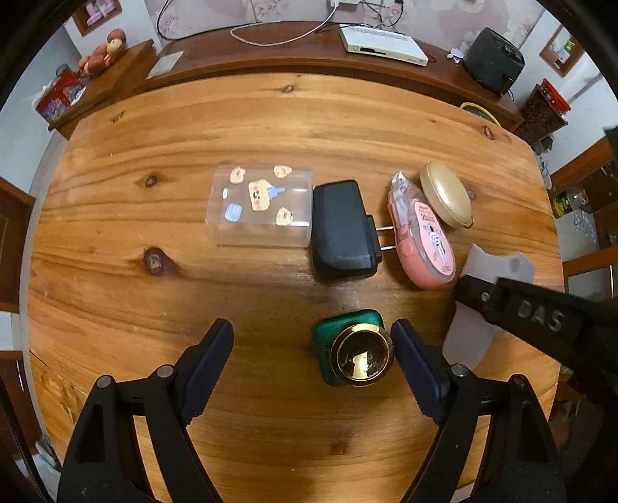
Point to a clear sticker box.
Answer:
(260, 207)

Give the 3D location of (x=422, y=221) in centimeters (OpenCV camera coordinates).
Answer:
(6.6, -2.2, 12.7)

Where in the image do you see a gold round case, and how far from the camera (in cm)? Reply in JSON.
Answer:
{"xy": [446, 194], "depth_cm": 13.5}

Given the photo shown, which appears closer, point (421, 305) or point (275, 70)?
point (421, 305)

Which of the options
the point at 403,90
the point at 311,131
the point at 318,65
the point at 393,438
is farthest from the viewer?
the point at 318,65

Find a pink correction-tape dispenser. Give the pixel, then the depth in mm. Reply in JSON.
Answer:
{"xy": [423, 236], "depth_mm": 122}

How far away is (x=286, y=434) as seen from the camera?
4.84 inches

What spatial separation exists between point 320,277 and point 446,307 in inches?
3.71

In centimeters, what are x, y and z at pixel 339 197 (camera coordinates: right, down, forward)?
(1.7, -3.5, 13.3)

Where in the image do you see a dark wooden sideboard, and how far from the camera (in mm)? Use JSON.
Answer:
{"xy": [294, 66], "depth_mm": 619}

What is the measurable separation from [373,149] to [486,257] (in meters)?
0.115

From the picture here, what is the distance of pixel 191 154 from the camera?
0.522 feet

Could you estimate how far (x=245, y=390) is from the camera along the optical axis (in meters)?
0.128

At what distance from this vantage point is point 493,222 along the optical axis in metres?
0.163

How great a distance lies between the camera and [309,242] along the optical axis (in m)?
0.136

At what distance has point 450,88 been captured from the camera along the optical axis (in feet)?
2.028

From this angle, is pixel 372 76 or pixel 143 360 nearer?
pixel 143 360

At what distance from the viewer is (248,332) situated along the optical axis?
13.6 cm

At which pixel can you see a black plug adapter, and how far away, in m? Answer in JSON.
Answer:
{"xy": [342, 230], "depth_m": 0.128}

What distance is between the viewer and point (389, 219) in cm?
15.6

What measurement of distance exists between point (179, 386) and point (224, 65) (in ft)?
2.989

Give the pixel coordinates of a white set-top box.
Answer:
(382, 41)
